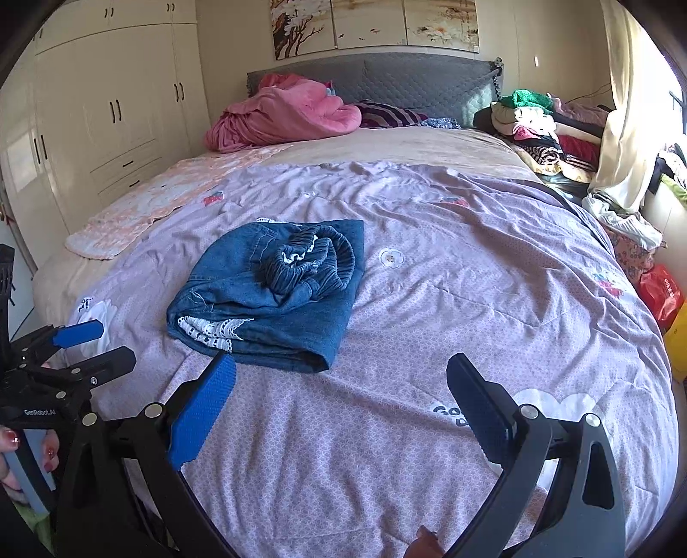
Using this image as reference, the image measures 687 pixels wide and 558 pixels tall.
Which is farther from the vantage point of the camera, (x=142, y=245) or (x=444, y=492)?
(x=142, y=245)

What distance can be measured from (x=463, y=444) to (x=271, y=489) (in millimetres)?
140

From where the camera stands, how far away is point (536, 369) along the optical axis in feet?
0.596

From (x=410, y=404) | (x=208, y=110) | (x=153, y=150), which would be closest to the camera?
(x=410, y=404)

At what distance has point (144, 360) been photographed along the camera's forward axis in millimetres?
222

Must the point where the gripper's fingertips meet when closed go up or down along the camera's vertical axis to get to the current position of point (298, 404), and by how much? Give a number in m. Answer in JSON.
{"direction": "down", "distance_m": 0.060}

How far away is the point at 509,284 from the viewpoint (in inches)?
10.82

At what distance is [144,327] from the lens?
0.261 metres

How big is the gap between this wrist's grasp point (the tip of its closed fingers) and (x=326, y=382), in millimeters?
84

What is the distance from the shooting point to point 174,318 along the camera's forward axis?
225mm

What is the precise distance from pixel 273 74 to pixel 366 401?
2.423 m

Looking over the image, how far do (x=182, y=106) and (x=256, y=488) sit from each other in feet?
10.099

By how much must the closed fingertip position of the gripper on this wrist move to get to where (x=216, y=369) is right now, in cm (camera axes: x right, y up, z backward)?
(-5.0, 0.2, 3.7)

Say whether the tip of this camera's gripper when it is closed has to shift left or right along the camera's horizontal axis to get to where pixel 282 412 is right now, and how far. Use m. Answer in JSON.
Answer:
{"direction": "left", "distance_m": 0.047}

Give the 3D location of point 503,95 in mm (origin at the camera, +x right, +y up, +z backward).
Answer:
(1215, 1400, -1318)

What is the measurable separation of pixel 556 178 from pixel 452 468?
1.635 metres

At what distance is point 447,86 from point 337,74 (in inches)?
33.67

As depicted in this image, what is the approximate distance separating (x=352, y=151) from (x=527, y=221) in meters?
0.677

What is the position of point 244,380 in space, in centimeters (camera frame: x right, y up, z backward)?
(-8.6, -8.7, -21.1)

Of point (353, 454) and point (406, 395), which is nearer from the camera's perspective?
point (353, 454)

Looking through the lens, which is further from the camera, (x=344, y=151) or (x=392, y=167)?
(x=344, y=151)

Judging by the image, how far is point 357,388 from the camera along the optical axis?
0.193m

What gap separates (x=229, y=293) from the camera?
218mm

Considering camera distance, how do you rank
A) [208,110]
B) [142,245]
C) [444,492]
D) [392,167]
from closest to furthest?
[444,492] < [142,245] < [392,167] < [208,110]

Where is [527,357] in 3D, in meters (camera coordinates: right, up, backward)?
(0.172, -0.069, -0.191)

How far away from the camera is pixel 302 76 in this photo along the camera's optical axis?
1.673 meters

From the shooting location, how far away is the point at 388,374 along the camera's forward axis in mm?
202
